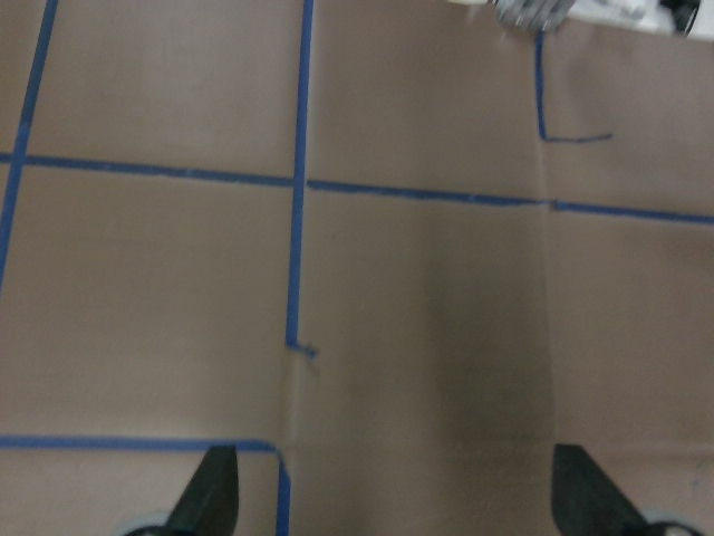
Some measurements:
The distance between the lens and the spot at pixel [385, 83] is 0.52 m.
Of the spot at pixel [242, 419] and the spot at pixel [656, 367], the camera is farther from the spot at pixel [656, 367].
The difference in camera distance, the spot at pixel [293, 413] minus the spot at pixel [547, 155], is -0.09 m.
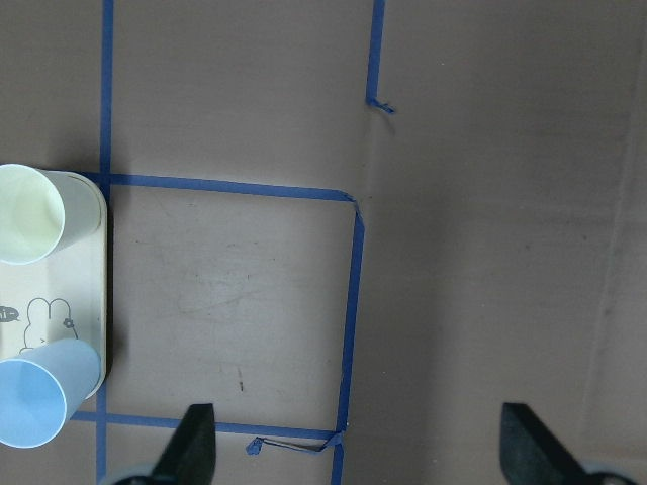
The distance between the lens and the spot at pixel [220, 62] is 0.42 m.
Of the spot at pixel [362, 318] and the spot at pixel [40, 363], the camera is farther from the spot at pixel [362, 318].
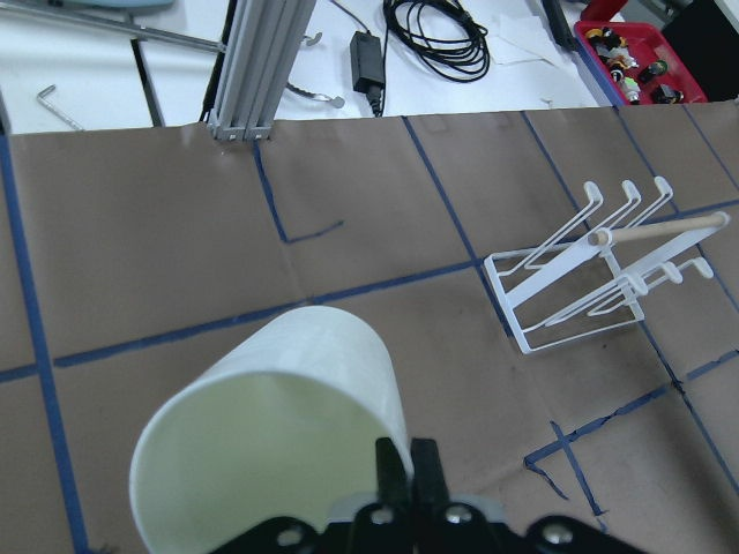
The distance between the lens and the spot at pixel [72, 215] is 0.52 m.
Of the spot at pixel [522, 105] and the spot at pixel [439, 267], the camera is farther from the spot at pixel [522, 105].
